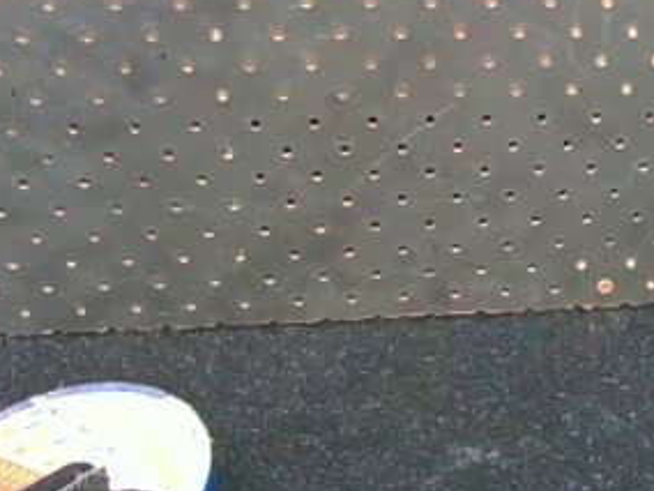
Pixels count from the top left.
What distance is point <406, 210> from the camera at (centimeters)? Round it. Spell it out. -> Thirty-six centimetres
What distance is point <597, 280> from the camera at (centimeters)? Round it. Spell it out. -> Thirty-seven centimetres
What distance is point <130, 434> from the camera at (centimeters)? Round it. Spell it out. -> Twenty-nine centimetres
